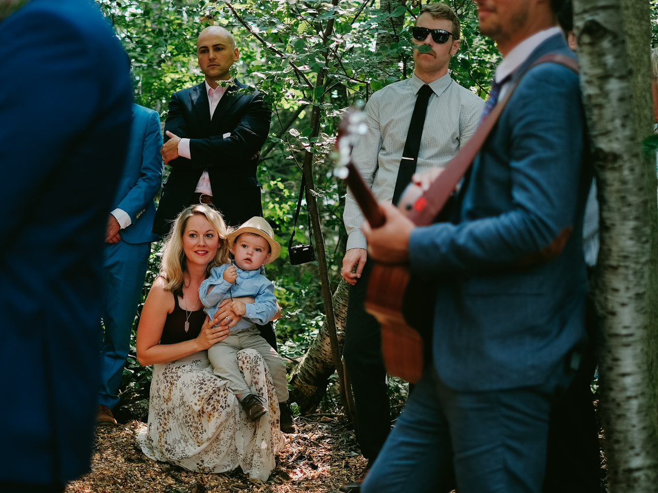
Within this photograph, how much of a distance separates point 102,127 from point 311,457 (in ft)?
13.0

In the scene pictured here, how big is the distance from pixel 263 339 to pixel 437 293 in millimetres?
3208

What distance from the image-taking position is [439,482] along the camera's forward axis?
6.97ft

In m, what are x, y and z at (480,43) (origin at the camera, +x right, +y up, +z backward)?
(1.18, 1.59, -6.19)

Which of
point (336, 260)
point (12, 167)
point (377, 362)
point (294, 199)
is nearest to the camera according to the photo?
point (12, 167)

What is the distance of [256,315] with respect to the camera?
4.95 metres

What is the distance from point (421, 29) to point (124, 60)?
10.1ft

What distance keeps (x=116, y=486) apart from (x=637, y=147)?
3406 mm

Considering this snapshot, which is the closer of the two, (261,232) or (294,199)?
(261,232)

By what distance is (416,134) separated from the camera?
4.41 metres

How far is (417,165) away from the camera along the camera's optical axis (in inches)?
173

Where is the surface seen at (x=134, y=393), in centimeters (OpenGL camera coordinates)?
(-151, -114, -605)

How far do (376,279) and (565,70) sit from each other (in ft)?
2.33

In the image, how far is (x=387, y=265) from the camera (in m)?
2.07

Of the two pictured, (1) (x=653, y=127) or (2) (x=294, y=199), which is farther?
(2) (x=294, y=199)

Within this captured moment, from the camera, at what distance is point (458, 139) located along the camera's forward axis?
14.4 ft

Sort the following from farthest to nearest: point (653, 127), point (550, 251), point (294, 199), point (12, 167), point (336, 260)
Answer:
1. point (294, 199)
2. point (336, 260)
3. point (653, 127)
4. point (550, 251)
5. point (12, 167)

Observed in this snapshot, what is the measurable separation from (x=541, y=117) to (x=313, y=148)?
3.18 metres

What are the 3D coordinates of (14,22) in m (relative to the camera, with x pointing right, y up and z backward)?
(-0.59, 0.42, -1.48)

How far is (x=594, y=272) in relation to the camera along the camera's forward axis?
7.39 ft

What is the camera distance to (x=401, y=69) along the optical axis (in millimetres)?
5572

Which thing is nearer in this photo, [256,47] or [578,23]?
[578,23]

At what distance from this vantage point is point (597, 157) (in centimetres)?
217
